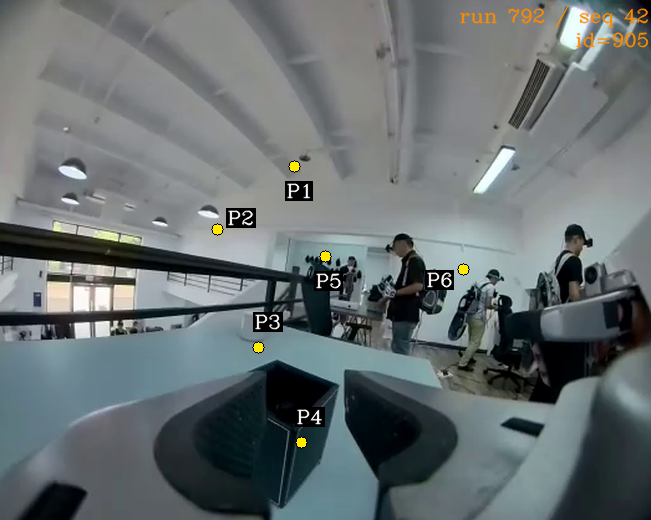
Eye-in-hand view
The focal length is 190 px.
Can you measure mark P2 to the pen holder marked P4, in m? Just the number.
6.88
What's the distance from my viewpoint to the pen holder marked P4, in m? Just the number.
0.11
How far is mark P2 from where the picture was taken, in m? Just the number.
5.82
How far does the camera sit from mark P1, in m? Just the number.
4.83
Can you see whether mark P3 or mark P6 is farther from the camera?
mark P6
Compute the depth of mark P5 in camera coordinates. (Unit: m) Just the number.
5.95
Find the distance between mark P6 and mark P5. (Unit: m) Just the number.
3.80
